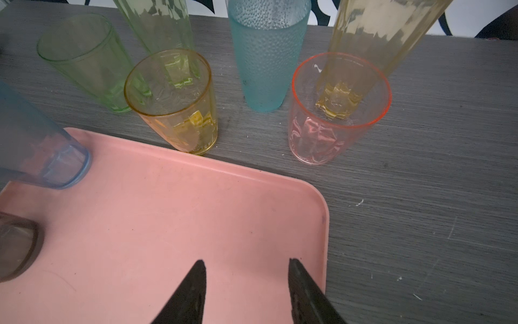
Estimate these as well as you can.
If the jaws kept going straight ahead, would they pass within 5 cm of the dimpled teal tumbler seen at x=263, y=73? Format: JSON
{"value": false}
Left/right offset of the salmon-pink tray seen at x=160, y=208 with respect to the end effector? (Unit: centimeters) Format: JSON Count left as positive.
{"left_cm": 10.1}
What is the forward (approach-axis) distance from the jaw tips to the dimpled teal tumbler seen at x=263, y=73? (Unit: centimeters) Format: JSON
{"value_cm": 15.8}
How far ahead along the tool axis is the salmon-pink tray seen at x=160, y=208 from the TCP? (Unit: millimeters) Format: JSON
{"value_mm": 107}
